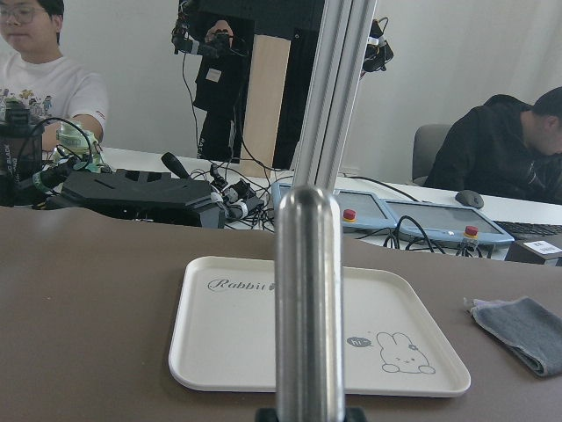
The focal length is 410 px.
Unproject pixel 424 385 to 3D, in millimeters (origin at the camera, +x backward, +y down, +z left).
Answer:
(-412, 174, -144)

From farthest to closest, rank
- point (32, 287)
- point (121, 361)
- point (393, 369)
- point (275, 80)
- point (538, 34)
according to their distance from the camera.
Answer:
1. point (538, 34)
2. point (275, 80)
3. point (32, 287)
4. point (393, 369)
5. point (121, 361)

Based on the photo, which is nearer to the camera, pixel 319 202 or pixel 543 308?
pixel 319 202

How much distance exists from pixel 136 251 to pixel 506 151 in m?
1.537

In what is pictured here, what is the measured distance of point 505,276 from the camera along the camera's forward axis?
0.664 m

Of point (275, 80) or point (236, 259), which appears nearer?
point (236, 259)

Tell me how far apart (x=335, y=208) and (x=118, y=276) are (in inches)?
17.66

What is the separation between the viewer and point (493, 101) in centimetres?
166.8

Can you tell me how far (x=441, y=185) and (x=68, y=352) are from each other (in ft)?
5.118

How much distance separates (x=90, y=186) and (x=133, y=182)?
0.233 feet

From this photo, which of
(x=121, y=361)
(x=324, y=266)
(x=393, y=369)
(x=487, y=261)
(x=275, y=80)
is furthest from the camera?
(x=275, y=80)

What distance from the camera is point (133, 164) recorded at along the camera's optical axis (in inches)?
46.07

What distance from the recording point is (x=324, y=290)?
105 mm

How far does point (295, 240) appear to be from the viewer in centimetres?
10.7

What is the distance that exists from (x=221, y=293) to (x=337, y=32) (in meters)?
0.361

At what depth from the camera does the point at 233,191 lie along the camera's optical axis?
3.197 feet

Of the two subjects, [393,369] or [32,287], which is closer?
[393,369]

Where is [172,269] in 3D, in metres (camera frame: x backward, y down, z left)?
(-0.531, 0.073, 0.142)

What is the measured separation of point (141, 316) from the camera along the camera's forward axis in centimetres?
44.1

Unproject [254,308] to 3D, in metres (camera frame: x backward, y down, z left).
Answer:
(-0.484, 0.112, 0.032)

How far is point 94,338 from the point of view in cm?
40.2

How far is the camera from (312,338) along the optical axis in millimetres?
102

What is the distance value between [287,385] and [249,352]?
0.330m
